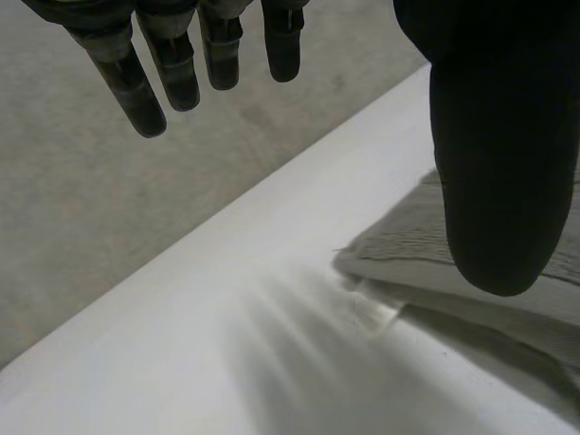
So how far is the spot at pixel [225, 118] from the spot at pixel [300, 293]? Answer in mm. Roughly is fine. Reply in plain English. Looks like 394 millimeters.
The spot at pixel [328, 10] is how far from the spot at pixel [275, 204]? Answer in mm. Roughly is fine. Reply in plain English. About 391 millimeters, straight-line.
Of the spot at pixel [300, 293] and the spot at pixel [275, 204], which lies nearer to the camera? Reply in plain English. The spot at pixel [300, 293] is the nearer one.
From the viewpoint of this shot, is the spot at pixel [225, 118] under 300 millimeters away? No
